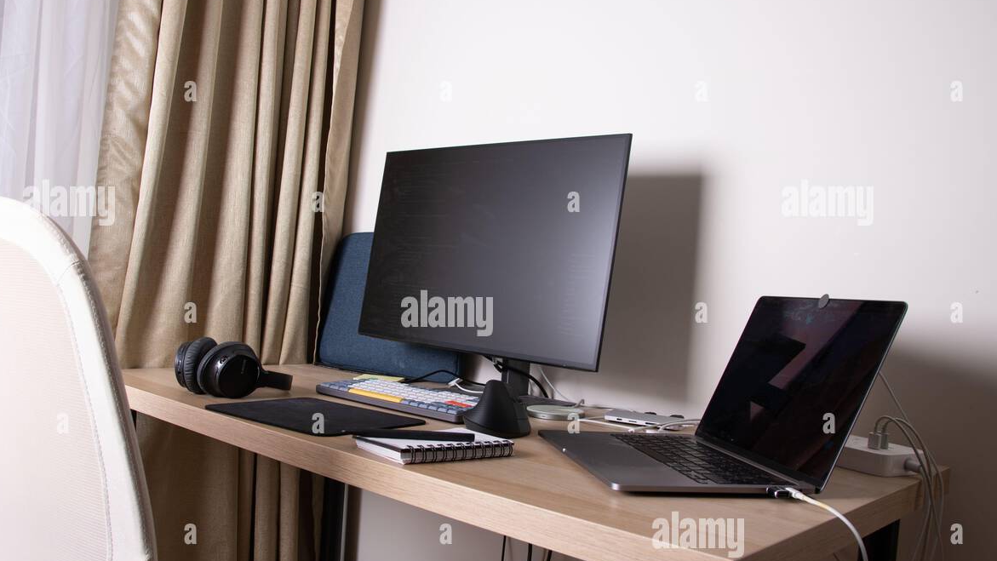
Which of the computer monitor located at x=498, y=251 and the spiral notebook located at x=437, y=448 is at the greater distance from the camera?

computer monitor

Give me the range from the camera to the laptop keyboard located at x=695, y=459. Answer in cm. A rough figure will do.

120

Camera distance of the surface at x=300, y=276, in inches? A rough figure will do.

79

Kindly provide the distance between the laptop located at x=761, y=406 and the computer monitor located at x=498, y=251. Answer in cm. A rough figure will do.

48

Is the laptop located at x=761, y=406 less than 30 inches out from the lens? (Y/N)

N

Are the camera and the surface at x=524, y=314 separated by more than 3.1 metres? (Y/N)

N

